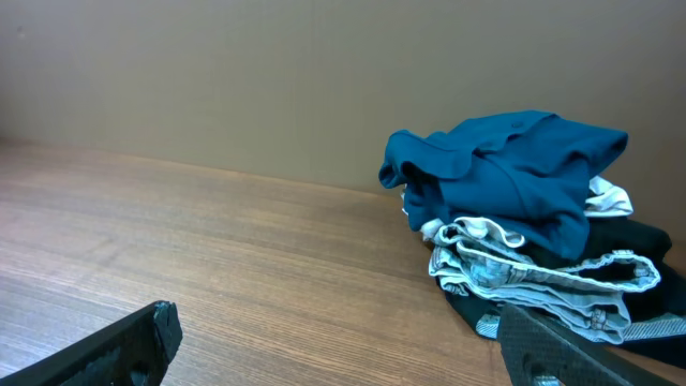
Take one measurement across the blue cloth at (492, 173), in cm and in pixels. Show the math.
Actual size ~ 21.4 cm
Opposite edges: (385, 153), (587, 191)
Apparent size = sqrt((587 - 385)**2 + (191 - 153)**2) = 206 px
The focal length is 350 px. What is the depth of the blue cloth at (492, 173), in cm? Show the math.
Depth = focal length * actual size / apparent size = 350 * 21.4 / 206 = 36.4 cm
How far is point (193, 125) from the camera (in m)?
0.681
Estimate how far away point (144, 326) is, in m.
0.080
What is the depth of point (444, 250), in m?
0.381
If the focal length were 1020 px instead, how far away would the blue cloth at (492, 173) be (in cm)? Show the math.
Depth = focal length * actual size / apparent size = 1020 * 21.4 / 206 = 106.0 cm
